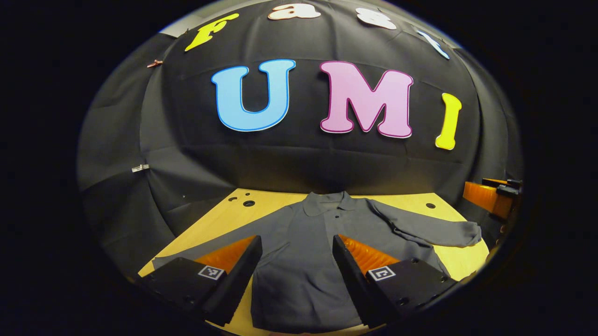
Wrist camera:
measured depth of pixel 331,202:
59 centimeters
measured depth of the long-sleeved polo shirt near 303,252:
34 centimeters
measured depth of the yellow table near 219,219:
49 centimeters
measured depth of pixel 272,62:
38 centimeters
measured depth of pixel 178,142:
58 centimeters
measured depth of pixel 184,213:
62 centimeters
